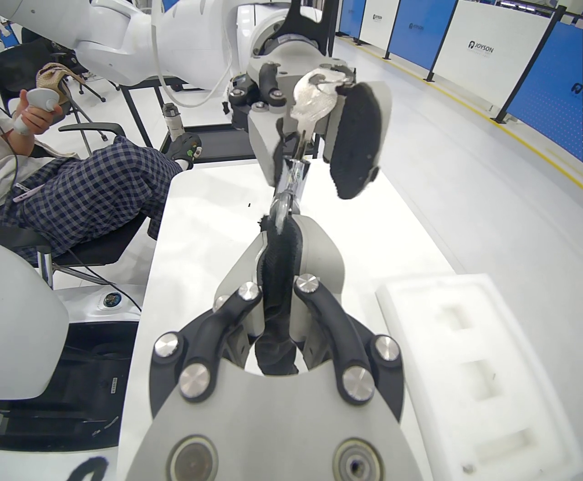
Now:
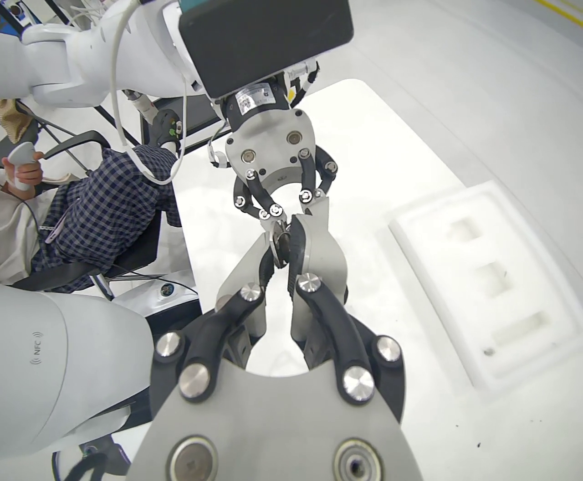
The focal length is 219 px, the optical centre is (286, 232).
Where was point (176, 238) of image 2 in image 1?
[149, 254]
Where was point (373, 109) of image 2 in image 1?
[380, 184]
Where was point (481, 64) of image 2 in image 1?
[475, 186]
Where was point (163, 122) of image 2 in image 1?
[185, 142]
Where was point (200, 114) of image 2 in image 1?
[220, 150]
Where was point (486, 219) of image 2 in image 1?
[477, 311]
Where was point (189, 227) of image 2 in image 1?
[167, 232]
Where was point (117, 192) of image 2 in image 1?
[110, 176]
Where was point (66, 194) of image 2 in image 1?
[60, 165]
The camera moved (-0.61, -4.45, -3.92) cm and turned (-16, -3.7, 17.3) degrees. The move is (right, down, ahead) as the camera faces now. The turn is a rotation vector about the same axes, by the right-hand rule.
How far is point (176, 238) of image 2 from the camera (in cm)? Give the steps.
In image 1: (149, 254)
Lens distortion: small
Corrected for the turn = (149, 254) rotated by (16, 3.7, -17.3) degrees = (173, 230)
Parallax in y = 230 - 238 = -8 px, too small to triangulate
Depth ≈ 120.0 cm
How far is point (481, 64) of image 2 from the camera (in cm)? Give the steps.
In image 1: (475, 186)
Lens distortion: too large to triangulate
Depth ≈ 134.9 cm
